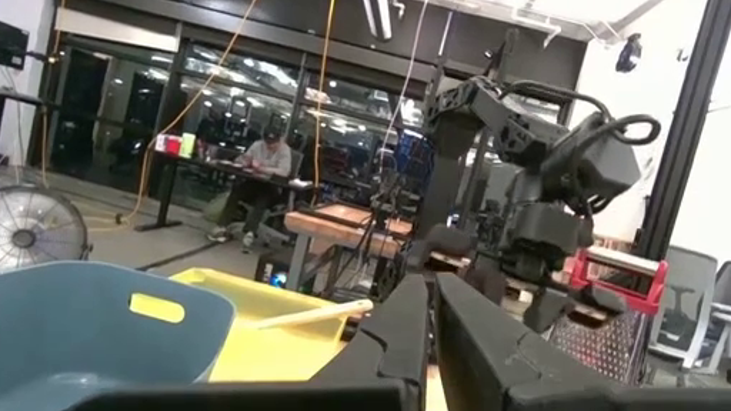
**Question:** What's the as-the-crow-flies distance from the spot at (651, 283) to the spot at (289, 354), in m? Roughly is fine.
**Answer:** approximately 0.5 metres

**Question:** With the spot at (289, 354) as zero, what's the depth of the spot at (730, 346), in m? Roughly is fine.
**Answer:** approximately 2.2 metres

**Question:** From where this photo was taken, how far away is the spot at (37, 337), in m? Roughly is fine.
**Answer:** approximately 0.5 metres

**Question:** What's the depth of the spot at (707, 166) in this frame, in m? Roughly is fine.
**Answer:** approximately 3.5 metres

